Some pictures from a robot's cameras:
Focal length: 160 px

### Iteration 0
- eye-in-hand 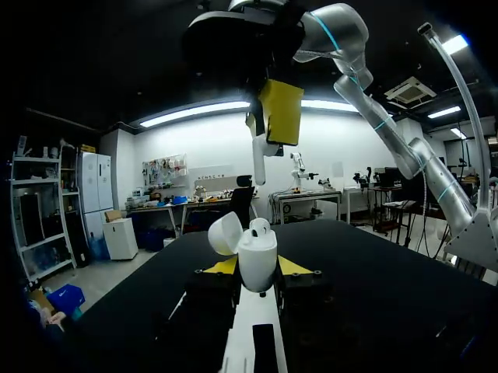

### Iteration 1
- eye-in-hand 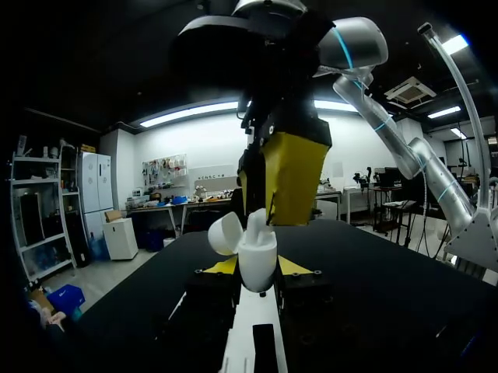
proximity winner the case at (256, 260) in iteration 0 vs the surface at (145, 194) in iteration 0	case at (256, 260) in iteration 0
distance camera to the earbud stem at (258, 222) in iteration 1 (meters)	0.10
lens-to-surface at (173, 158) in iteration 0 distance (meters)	2.99
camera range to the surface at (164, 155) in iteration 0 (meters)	3.00
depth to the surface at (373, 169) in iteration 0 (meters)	3.15
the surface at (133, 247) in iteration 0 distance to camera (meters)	1.95
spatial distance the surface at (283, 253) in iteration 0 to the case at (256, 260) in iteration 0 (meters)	0.35
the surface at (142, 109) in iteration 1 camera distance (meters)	2.47
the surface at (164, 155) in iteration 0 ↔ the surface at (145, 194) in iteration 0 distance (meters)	0.95
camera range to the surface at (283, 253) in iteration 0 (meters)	0.42
